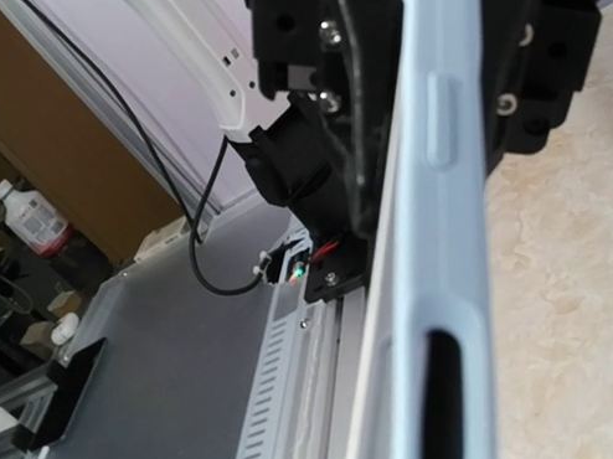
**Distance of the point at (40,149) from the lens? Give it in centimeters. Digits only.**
165.4

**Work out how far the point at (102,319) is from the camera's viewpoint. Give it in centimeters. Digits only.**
88.5

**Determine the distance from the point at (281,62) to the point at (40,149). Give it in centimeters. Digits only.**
164.0

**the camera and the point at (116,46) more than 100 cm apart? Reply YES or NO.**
NO.

